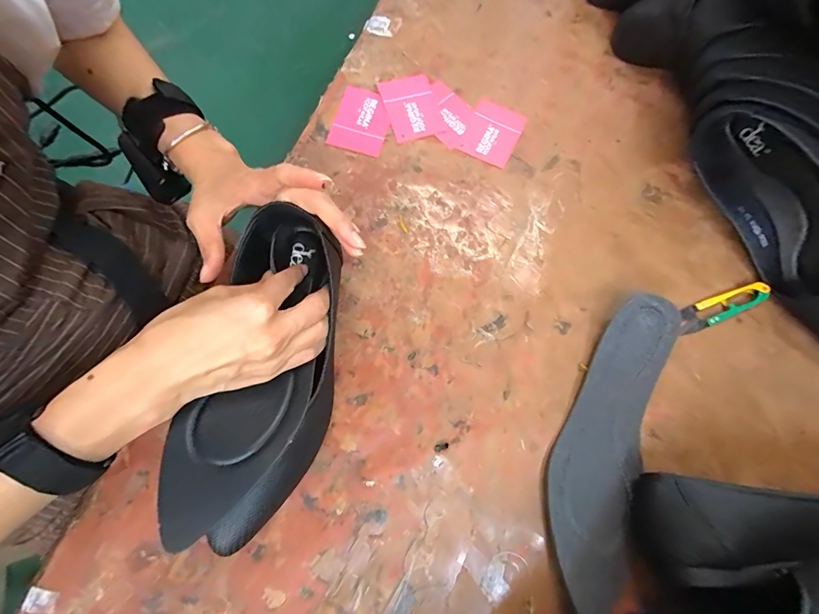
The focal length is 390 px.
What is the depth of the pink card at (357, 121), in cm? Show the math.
Edge pixels: (372, 91), (349, 150)
Real span ≈ 6.7 cm
Apparent span = √((372 - 349)² + (150 - 91)²) = 63 px
Depth = focal length × real span / apparent span = 390 × 6.7 / 63 = 41.5 cm
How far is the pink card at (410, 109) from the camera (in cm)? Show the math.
Edge pixels: (399, 78), (421, 138)
Real span ≈ 6.8 cm
Apparent span = √((421 - 399)² + (138 - 78)²) = 64 px
Depth = focal length × real span / apparent span = 390 × 6.8 / 64 = 41.4 cm
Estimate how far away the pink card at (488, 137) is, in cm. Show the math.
Edge pixels: (504, 106), (480, 160)
Real span ≈ 6.3 cm
Apparent span = √((504 - 480)² + (160 - 106)²) = 59 px
Depth = focal length × real span / apparent span = 390 × 6.3 / 59 = 41.6 cm
